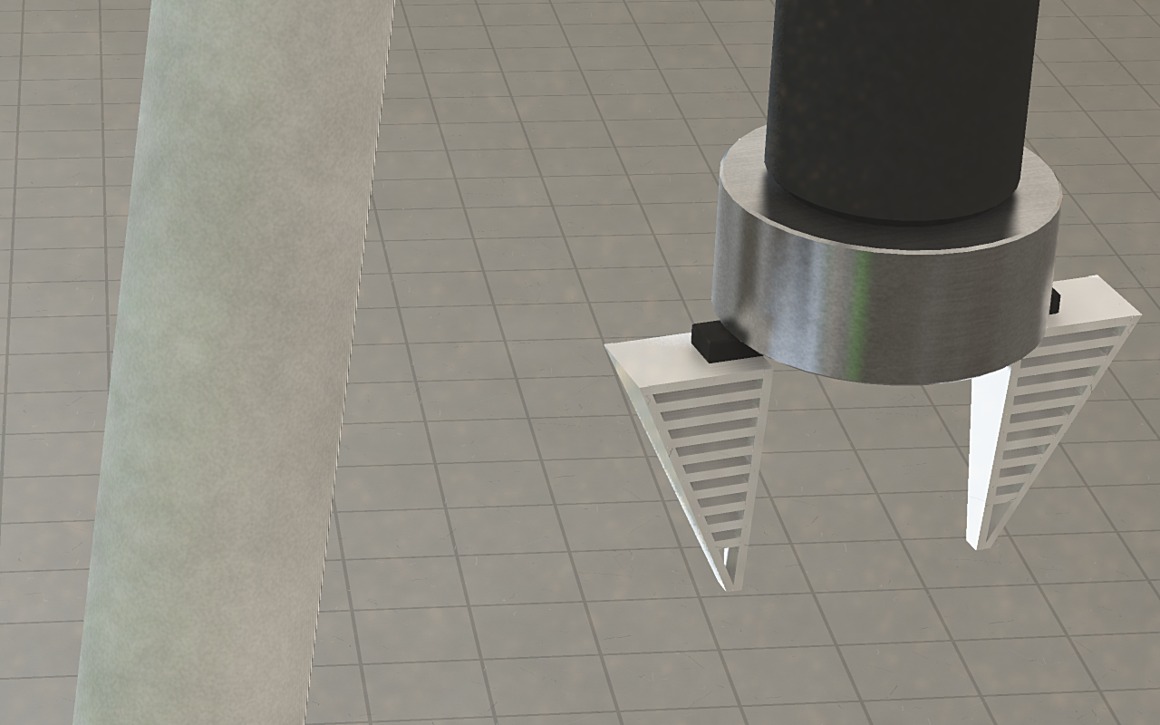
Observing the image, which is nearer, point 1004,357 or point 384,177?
point 1004,357

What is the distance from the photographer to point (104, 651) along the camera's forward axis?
0.661 metres

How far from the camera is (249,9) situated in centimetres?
62.6

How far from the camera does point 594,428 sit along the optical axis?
4.984 ft

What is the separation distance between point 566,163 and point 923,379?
102.8 centimetres

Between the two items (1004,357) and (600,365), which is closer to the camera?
(1004,357)

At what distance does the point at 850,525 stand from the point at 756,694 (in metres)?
0.159

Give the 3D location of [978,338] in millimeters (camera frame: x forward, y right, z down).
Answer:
(829, 95, -6)

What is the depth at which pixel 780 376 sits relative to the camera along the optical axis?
62.18 inches

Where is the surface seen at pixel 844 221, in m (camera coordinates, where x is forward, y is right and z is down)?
(0.826, 0.063, -0.034)

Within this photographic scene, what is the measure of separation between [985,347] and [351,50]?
247 millimetres

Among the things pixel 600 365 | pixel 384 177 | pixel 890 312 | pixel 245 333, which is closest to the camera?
pixel 245 333

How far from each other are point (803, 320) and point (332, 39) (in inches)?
8.88

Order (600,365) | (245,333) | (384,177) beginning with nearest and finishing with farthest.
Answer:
(245,333) → (600,365) → (384,177)

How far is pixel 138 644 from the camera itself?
0.656 metres

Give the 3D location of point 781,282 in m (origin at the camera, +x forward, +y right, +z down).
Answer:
(0.828, 0.048, -0.019)

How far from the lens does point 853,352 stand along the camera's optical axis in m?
0.827

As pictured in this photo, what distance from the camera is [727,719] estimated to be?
1273mm

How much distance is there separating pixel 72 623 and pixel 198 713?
0.686 m

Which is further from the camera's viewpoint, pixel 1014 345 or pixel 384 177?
pixel 384 177

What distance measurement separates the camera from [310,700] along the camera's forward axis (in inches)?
50.34

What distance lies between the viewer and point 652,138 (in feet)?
6.202

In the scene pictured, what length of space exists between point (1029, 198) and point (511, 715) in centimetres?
48.1
